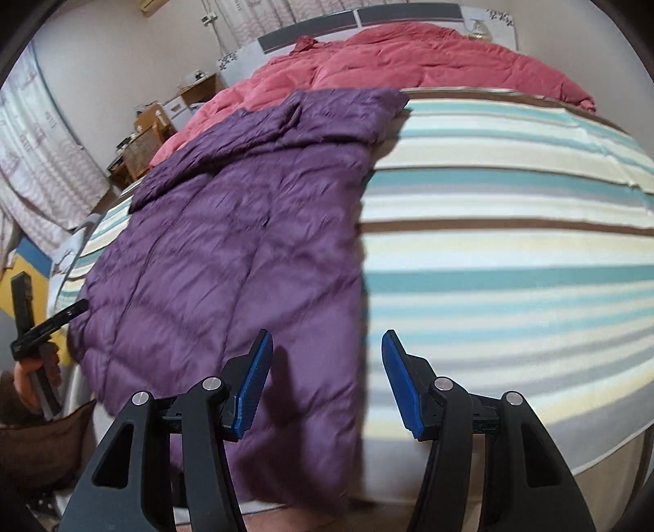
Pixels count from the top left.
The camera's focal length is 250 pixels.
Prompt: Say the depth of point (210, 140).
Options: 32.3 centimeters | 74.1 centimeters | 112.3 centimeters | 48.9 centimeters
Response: 32.3 centimeters

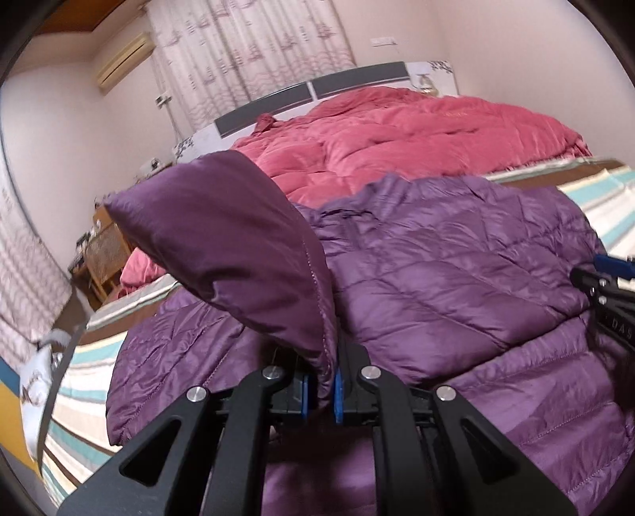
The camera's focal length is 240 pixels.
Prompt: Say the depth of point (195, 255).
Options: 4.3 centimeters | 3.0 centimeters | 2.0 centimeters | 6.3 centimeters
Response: 6.3 centimeters

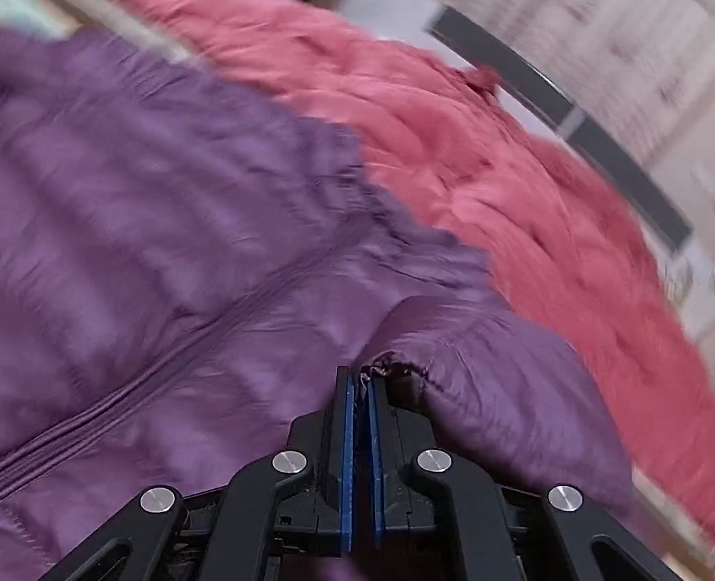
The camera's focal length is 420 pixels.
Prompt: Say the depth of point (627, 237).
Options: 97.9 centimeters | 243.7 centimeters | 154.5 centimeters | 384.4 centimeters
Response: 154.5 centimeters

